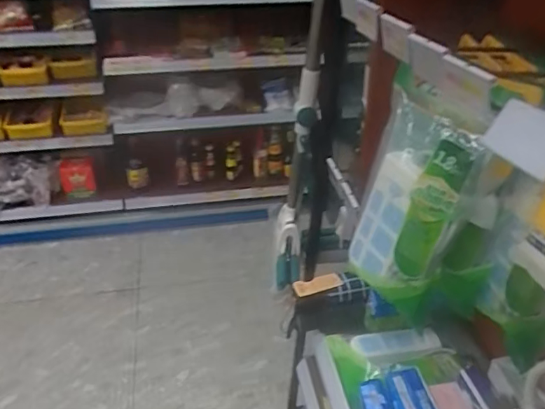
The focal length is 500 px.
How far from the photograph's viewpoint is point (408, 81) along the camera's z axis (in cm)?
59.1

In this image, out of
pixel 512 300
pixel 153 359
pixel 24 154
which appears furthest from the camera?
pixel 24 154

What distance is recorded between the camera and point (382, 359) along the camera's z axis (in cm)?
92.5

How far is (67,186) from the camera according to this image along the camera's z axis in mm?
2662

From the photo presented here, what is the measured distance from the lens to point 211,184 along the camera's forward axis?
2810 mm

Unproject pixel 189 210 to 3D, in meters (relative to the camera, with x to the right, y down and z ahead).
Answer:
(-0.471, 0.034, 2.856)

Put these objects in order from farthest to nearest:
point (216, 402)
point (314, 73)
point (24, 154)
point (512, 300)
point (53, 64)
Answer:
point (24, 154) > point (53, 64) > point (216, 402) > point (314, 73) > point (512, 300)

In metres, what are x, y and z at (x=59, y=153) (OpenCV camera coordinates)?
(-1.116, -0.270, 2.645)

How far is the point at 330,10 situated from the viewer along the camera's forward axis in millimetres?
877

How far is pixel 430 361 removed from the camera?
89.0cm

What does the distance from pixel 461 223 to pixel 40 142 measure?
2508 millimetres

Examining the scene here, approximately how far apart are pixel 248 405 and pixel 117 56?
5.061ft

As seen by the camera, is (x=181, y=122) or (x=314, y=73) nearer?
(x=314, y=73)

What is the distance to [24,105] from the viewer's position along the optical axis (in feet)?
8.059

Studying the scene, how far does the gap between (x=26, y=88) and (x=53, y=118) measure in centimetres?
18.6

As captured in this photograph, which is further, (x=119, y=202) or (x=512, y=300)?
(x=119, y=202)

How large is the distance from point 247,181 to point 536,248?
2.315m

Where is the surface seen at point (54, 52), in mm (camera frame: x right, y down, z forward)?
(-1009, -707, 2336)

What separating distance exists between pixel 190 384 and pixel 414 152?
146.0 cm

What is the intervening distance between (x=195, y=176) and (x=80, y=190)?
623mm

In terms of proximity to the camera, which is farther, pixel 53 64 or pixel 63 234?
pixel 63 234

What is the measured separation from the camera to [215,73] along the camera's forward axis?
8.226 ft

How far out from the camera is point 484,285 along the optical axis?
2.076 ft
